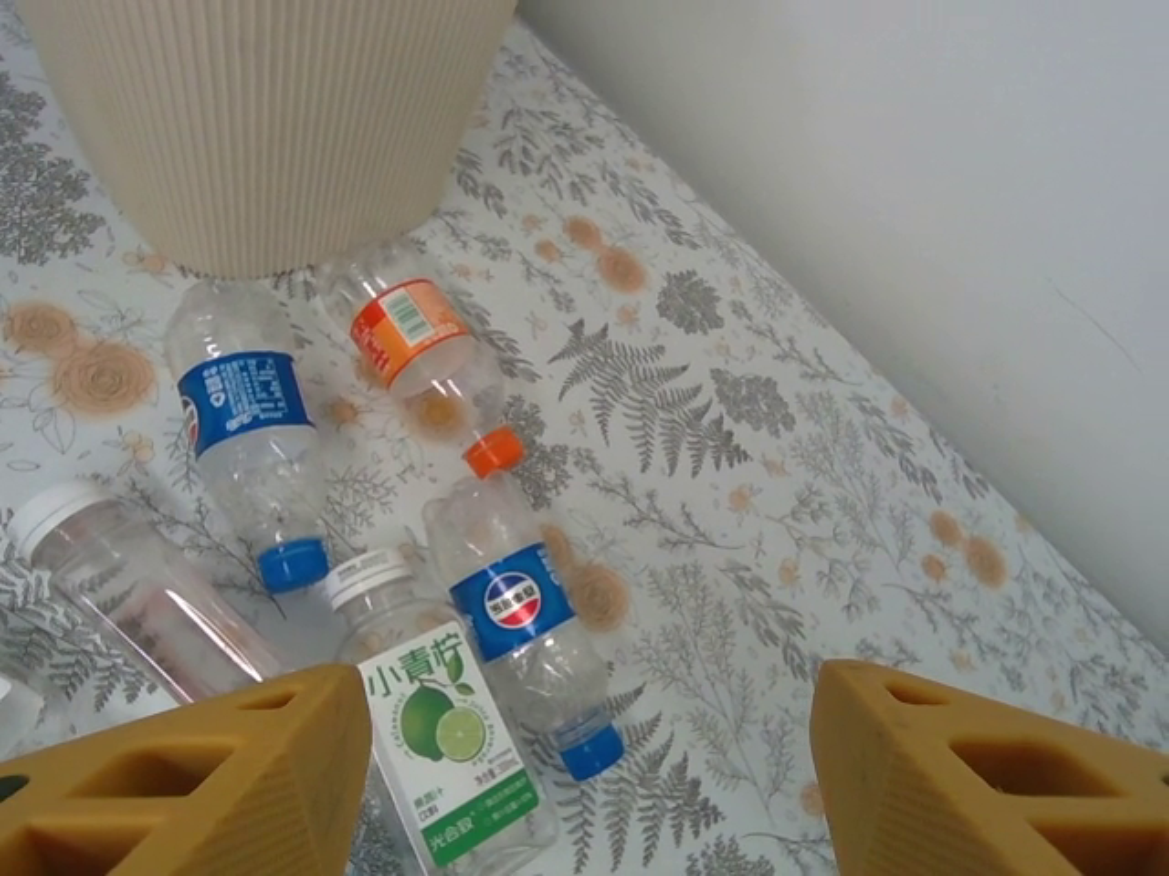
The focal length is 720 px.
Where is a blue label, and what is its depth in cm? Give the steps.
Position in the image: (514, 601)
Endpoints: (471, 623), (557, 580)
Span in pixels = √((557 - 471)² + (623 - 580)²) = 96 px
Real span ≈ 4.7 cm
Distance = focal length · real span / span in pixels = 720 · 4.7 / 96 = 35.2 cm
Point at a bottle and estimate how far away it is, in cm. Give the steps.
Position in the image: (229, 336)
Endpoints: (211, 281), (297, 588)
Span in pixels = √((297 - 211)² + (588 - 281)²) = 319 px
Real span ≈ 15.9 cm
Distance = focal length · real span / span in pixels = 720 · 15.9 / 319 = 35.9 cm
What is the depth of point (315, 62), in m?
0.317
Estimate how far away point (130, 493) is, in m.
0.355
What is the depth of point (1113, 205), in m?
0.479
